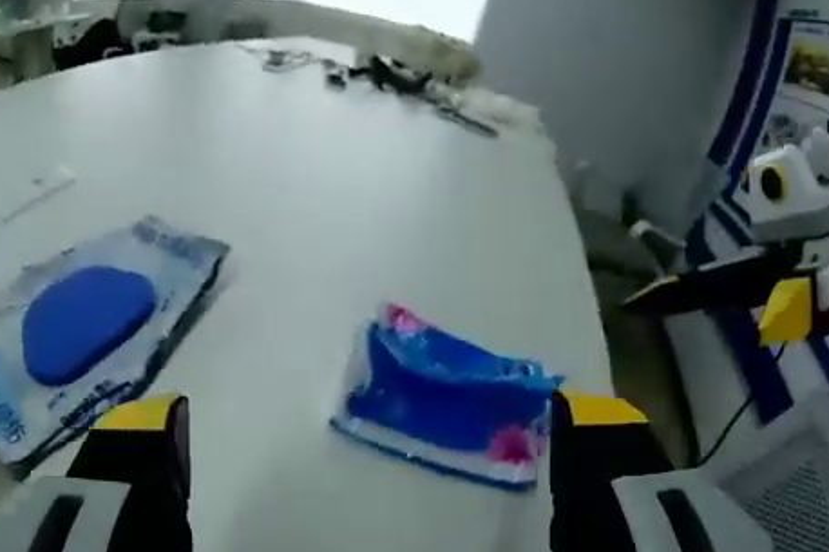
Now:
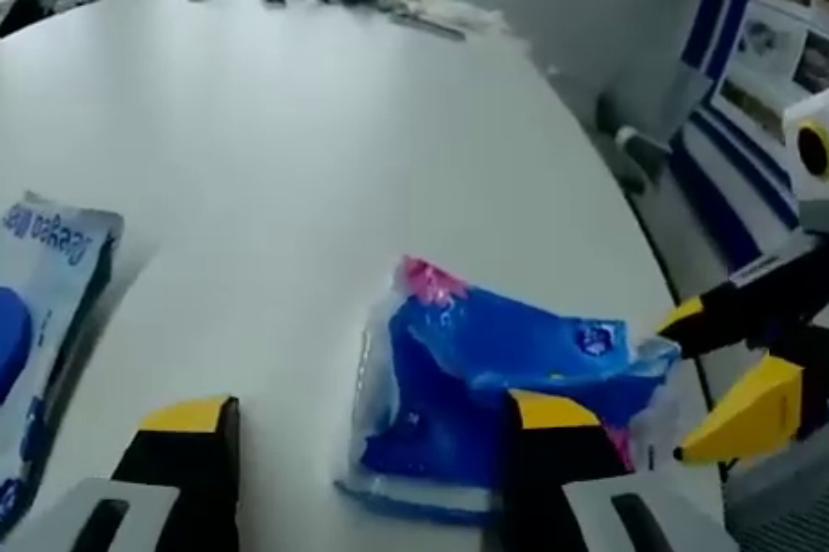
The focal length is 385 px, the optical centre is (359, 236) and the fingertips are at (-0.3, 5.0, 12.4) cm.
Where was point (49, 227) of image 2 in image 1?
[172, 243]
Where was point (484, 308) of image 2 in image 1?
[438, 339]
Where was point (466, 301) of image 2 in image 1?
[426, 333]
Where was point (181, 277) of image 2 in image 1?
[258, 292]
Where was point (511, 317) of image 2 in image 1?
[457, 348]
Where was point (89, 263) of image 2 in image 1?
[206, 271]
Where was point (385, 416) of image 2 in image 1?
[361, 386]
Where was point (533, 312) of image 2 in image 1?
[474, 348]
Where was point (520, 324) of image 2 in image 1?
[463, 353]
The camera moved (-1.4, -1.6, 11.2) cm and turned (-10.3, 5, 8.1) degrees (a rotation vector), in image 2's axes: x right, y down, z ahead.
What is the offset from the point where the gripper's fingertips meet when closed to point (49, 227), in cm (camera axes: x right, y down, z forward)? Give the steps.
Same point in image 1: (172, 243)
Lens distortion: too large to triangulate
Depth ≈ 14.6 cm
Right of the camera ≈ -15.5 cm
Down from the camera ≈ -0.5 cm
Offset = (right, down, depth) - fingertips = (-15.5, -0.5, 14.6) - (-0.3, 5.0, 12.4) = (-15.2, -5.5, 2.2) cm
Between the fingers? no
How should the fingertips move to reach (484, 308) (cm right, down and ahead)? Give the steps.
Same point in image 1: (438, 339)
Lens distortion: small
Without the rotation = (438, 339) rotated by (10.3, -5, -8.1) degrees = (410, 258)
Shift in x = 410 - 484 = -74 px
Pixels from centre = 410 - 359 = 51 px
Depth = (focal length × move right - pixels from centre × move ahead) / shift = (385 × (-1.4) - 51 × 11.2) / (-74) = (-539 - 571.2) / (-74) = -1110.2 / (-74) = 15.0 cm
Right of the camera ≈ 5.1 cm
Down from the camera ≈ 2.9 cm
Offset = (right, down, depth) - fingertips = (5.1, 2.9, 15.0) - (-0.3, 5.0, 12.4) = (5.4, -2.1, 2.6) cm
Between the fingers? no
